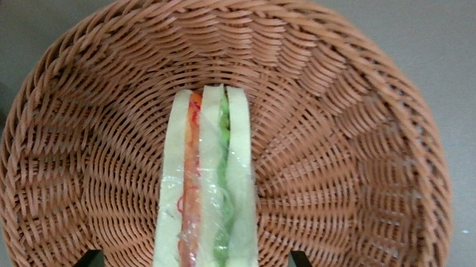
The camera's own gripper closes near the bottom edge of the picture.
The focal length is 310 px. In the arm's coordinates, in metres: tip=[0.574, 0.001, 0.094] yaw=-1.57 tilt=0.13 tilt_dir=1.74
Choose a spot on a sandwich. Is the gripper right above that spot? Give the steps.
Sandwich: at (203, 223)
Spot straight below the gripper: (198, 255)
Gap right in the image ≈ 0.003 m
Gap up in the image ≈ 0.020 m
Image right, in the arm's axes = (cos(yaw), sin(yaw)) = (cos(-1.57), sin(-1.57)) = (0.001, -1.000)
Image up, in the arm's axes = (-sin(yaw), cos(yaw)) = (1.000, 0.001)
Move = gap right × image right + gap up × image up = 0.003 × (0.001, -1.000) + 0.020 × (1.000, 0.001) = (0.020, -0.003) m
Goal = tip + move = (0.574, 0.001) + (0.020, -0.003) = (0.594, -0.002) m
Length of the move = √(0.020² + (-0.003)²) = 0.02022 m
Lined up (within 0.02 m)? 0.02022 ≥ 0.02, so no
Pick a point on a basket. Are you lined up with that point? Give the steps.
Basket: at (349, 119)
Spot straight below the gripper: (198, 255)
Gap right in the image ≈ 0.089 m
Gap up in the image ≈ 0.067 m
Image right, in the arm's axes = (cos(yaw), sin(yaw)) = (cos(-1.57), sin(-1.57)) = (0.001, -1.000)
Image up, in the arm's axes = (-sin(yaw), cos(yaw)) = (1.000, 0.001)
Move = gap right × image right + gap up × image up = 0.089 × (0.001, -1.000) + 0.067 × (1.000, 0.001) = (0.067, -0.089) m
Goal = tip + move = (0.574, 0.001) + (0.067, -0.089) = (0.641, -0.088) m
Length of the move = √(0.067² + (-0.089)²) = 0.111 m
Lined up (within 0.02 m)? 0.111 ≥ 0.02, so no
